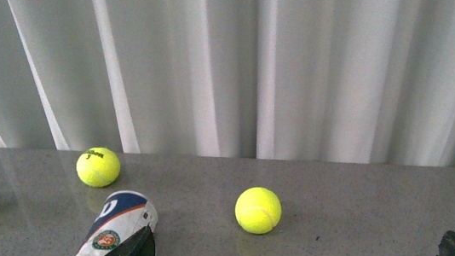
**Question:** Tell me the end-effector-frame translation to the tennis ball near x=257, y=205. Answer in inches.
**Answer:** left by 0.6 inches, down by 8.8 inches and forward by 12.2 inches

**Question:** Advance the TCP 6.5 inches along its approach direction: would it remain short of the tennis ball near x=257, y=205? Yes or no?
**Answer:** yes

